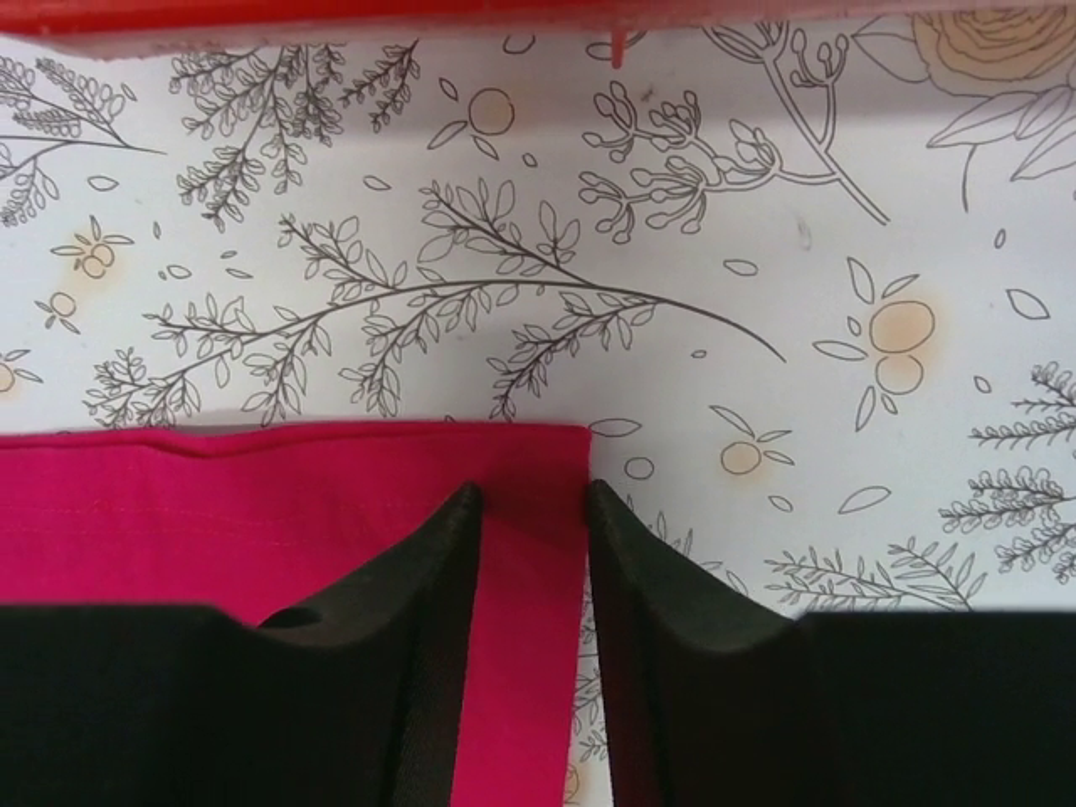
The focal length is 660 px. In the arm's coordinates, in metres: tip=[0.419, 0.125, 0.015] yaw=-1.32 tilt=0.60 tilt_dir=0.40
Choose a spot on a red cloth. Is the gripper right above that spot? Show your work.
Red cloth: at (237, 522)
Spot straight below the gripper: (533, 491)
Offset right in the picture ≈ -0.072 m
Offset up in the picture ≈ -0.010 m
Picture right, in the arm's axes = (cos(yaw), sin(yaw)) = (cos(-1.32), sin(-1.32)) = (0.248, -0.969)
Picture up, in the arm's axes = (-sin(yaw), cos(yaw)) = (0.969, 0.248)
Move = offset right × picture right + offset up × picture up = -0.072 × (0.248, -0.969) + (-0.010) × (0.969, 0.248) = (-0.028, 0.067) m
New position = tip + move = (0.419, 0.125) + (-0.028, 0.067) = (0.391, 0.192) m
Distance to move = √((-0.028)² + 0.067²) = 0.073 m
Lined up (within 0.02 m)? 0.073 ≥ 0.02, so no
